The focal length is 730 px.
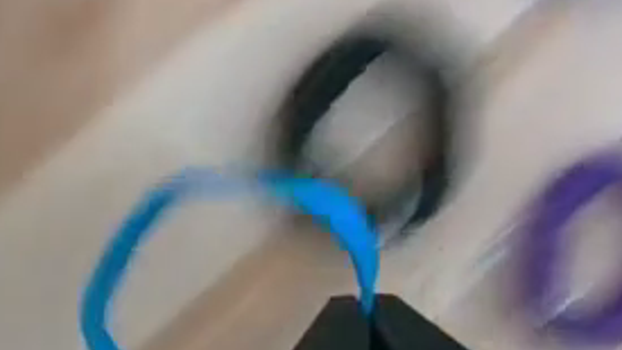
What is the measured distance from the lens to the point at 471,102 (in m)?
0.183

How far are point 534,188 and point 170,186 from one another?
0.094m

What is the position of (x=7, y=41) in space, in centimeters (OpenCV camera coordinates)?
(-6.1, -2.7, 14.6)

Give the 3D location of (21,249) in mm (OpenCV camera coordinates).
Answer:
(-60, 15, 150)

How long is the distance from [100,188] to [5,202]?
1.9 cm

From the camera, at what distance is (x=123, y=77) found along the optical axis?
0.154 metres

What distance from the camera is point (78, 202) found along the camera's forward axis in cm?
15.3

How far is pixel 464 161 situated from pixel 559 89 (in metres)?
0.033

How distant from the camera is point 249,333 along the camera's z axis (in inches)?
6.58

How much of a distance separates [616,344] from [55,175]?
15.3 centimetres

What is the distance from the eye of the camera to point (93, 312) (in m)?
0.155

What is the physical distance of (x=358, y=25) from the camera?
171mm

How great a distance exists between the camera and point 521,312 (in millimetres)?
191

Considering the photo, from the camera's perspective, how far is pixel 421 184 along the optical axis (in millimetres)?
175

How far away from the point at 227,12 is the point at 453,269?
84 millimetres

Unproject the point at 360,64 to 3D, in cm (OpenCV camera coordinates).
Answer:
(1.1, -2.5, 16.7)

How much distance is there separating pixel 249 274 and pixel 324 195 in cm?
2.5

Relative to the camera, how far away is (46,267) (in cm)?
15.2
